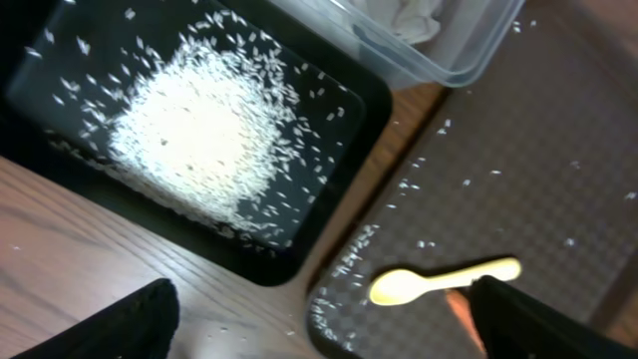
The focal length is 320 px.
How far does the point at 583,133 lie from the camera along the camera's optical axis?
0.329 metres

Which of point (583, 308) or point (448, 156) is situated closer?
point (448, 156)

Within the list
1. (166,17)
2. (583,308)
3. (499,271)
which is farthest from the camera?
(583,308)

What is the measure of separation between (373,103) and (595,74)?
24.3 centimetres

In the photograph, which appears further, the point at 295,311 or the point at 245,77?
the point at 295,311

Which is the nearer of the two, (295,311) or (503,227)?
(295,311)

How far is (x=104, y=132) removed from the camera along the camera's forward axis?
0.255 m

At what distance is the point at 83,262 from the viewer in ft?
0.871

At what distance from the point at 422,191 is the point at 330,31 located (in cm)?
16.4

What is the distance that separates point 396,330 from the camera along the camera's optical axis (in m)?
0.315

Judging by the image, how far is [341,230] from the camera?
0.300 m

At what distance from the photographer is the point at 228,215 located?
10.92 inches

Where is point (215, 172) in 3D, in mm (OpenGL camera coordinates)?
(-89, 7, -272)

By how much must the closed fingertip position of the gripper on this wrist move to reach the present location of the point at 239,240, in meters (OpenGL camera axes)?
(-0.070, -0.019, -0.186)

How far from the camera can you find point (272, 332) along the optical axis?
0.298 meters

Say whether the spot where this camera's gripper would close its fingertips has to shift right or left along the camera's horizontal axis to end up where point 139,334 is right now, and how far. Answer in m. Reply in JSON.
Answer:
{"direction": "left", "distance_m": 0.043}

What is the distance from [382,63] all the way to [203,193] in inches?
6.95

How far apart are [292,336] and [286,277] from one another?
8.1cm

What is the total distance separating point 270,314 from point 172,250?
0.104 metres

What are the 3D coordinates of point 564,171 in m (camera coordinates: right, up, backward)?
(0.250, 0.009, -0.329)

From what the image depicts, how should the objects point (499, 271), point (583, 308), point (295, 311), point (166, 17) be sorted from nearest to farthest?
1. point (166, 17)
2. point (295, 311)
3. point (499, 271)
4. point (583, 308)

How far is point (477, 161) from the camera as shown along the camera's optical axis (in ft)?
1.023

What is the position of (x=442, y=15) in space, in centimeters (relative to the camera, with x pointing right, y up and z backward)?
(10.0, 13.7, -26.7)

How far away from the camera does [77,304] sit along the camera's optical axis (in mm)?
268

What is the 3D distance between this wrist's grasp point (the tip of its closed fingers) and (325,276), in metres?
0.209

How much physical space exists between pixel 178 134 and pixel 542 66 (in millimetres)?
346

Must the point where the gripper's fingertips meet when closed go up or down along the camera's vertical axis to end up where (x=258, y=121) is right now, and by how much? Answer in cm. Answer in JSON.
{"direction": "up", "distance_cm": 8.3}
